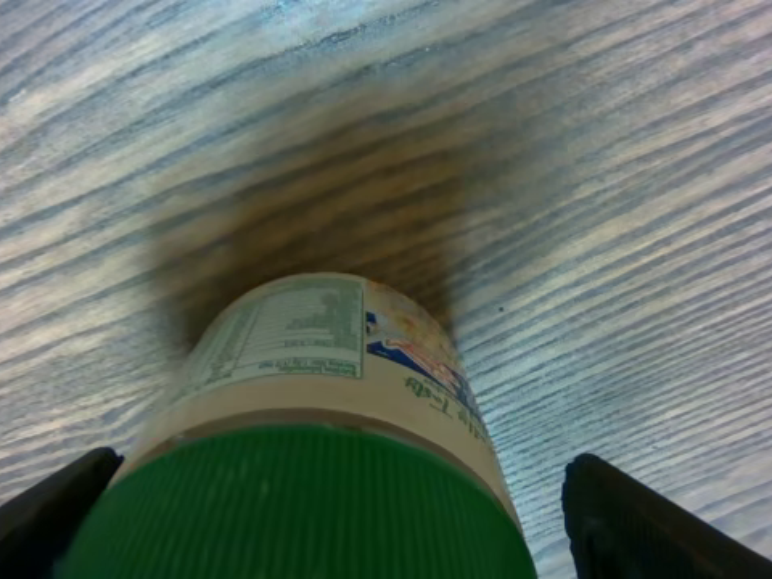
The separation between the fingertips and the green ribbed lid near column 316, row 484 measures 3 centimeters.
